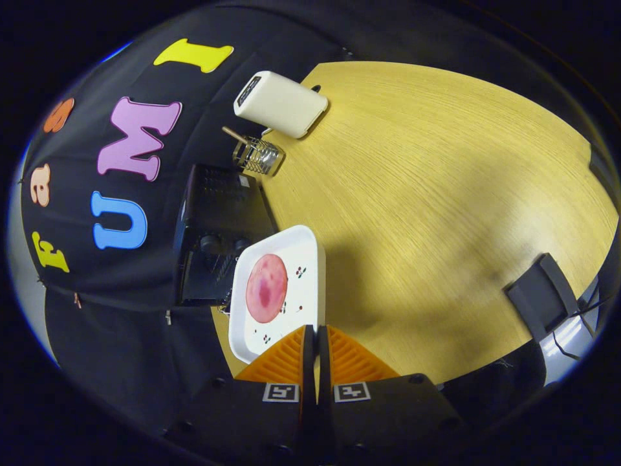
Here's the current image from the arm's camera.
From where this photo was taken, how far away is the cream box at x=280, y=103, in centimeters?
Approximately 31.9 centimeters.
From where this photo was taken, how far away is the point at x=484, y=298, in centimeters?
Approximately 14.4 centimeters.
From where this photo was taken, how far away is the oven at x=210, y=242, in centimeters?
Approximately 32.3 centimeters.
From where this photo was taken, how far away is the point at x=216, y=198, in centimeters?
Approximately 37.7 centimeters.
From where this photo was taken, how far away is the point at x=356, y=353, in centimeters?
Approximately 9.8 centimeters.
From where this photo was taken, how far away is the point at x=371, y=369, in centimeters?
Approximately 8.1 centimeters.
